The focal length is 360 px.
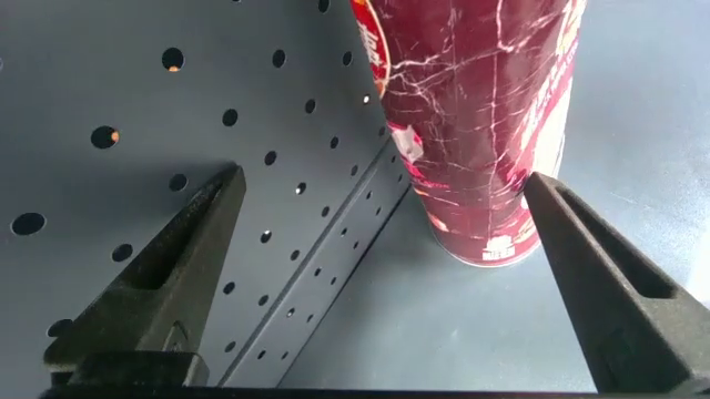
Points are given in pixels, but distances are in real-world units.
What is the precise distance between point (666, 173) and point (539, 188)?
15.5 centimetres

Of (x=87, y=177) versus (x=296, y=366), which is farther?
(x=296, y=366)

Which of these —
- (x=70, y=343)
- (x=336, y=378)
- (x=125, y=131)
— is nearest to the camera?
(x=70, y=343)

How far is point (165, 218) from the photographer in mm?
114

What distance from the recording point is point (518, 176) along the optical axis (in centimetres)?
12.7

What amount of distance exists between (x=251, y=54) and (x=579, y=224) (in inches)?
4.15

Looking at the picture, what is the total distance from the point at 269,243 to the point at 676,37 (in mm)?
307

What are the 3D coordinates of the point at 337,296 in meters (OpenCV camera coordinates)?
(-0.012, 0.058, 0.230)

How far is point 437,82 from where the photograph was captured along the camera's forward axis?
0.095 metres

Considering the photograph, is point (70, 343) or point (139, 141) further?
point (139, 141)

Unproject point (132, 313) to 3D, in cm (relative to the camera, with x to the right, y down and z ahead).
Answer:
(-4.5, 2.2, 7.3)

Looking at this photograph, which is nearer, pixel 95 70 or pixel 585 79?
pixel 95 70

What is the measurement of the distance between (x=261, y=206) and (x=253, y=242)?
0.65 inches

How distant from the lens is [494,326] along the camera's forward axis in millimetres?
202

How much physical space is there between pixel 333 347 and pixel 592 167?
193 mm

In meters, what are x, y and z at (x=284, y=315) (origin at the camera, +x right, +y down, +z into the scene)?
(-0.038, 0.059, 0.193)

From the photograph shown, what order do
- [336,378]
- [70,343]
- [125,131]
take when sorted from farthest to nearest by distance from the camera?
1. [336,378]
2. [125,131]
3. [70,343]

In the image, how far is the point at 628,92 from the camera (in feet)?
0.811

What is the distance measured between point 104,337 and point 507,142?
4.34 inches

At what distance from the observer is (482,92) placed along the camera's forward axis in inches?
3.71

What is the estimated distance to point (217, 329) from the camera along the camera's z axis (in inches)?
6.18

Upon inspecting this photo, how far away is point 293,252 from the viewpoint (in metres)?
0.175

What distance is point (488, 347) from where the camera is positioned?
19.8 centimetres
